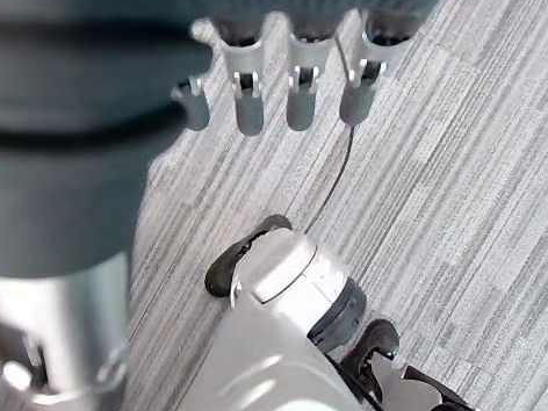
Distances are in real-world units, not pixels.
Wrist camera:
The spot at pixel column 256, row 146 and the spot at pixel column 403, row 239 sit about 29.5 cm from each other.
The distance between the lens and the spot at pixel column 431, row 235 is 65.3 cm.
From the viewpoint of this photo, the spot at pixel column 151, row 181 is 57.2 cm away.
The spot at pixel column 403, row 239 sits 64.9 cm from the camera.
